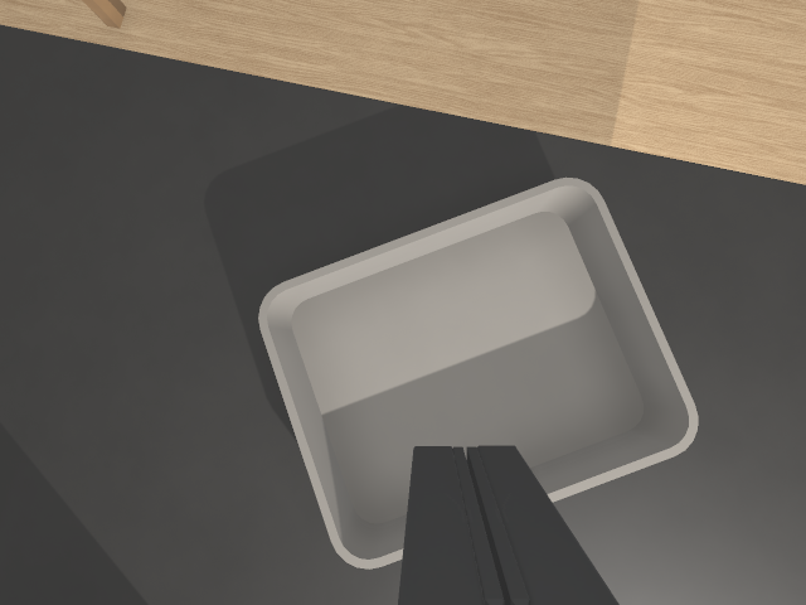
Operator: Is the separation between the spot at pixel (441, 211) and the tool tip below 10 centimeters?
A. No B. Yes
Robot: A. No
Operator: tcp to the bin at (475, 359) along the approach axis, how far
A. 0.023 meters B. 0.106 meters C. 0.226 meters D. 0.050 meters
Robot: C. 0.226 meters
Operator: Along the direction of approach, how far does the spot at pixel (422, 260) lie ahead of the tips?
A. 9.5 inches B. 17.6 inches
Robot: A. 9.5 inches
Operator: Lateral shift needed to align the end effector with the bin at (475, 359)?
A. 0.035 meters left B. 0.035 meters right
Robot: B. 0.035 meters right
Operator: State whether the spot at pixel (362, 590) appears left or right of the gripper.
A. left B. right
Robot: A. left
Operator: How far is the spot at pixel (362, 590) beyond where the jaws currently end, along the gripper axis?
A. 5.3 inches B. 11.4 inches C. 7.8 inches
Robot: C. 7.8 inches
